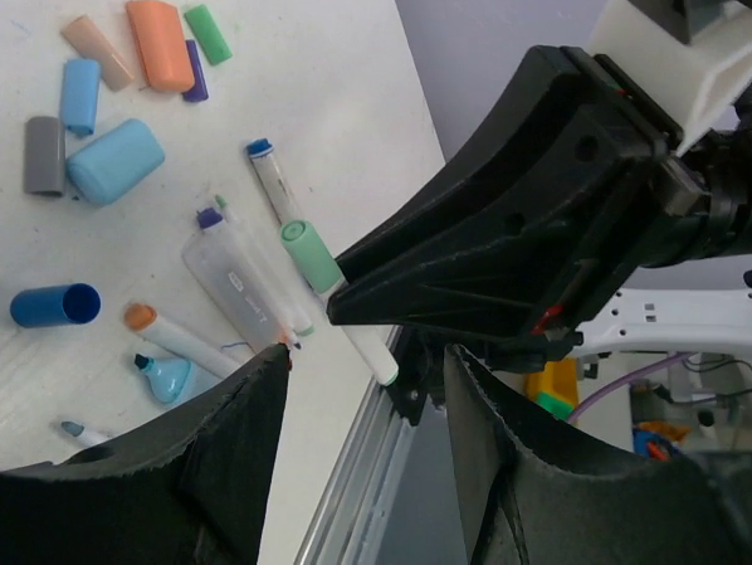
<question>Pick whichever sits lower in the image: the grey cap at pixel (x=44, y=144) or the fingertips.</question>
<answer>the fingertips</answer>
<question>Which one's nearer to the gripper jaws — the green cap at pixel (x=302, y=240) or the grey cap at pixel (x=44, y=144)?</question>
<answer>the green cap</answer>
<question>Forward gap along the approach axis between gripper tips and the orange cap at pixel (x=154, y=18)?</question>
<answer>~16.2cm</answer>
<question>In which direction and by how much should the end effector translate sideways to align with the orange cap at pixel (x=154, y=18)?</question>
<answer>left 10.5cm</answer>
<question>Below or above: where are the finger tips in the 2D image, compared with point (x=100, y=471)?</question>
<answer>above</answer>
